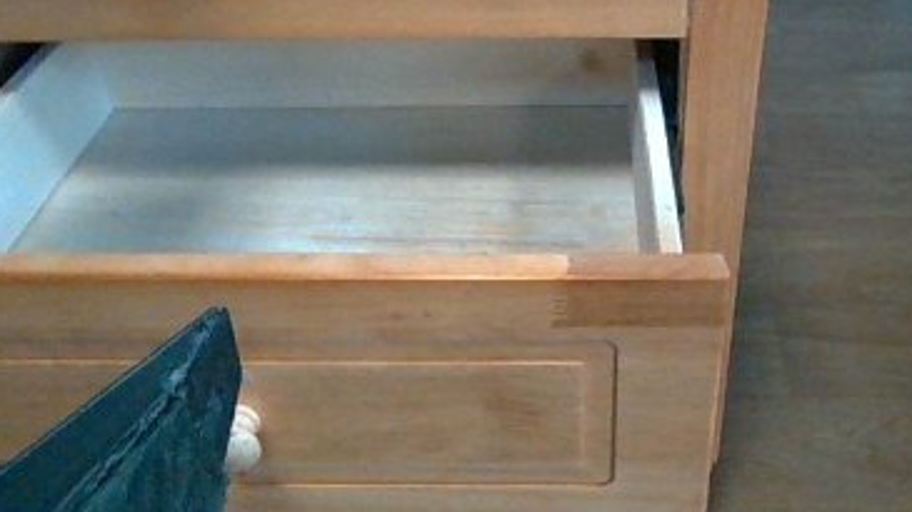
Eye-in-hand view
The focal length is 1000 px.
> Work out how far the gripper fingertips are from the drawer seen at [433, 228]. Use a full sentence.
The separation between the fingertips and the drawer seen at [433, 228] measures 0.437 meters.
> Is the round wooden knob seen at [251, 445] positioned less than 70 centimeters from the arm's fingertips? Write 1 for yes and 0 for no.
1
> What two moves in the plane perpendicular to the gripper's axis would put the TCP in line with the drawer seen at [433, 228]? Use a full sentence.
To center the drawer seen at [433, 228] on the tool axis, the gripper moves 0.071 meters to the left and 0.250 meters down.
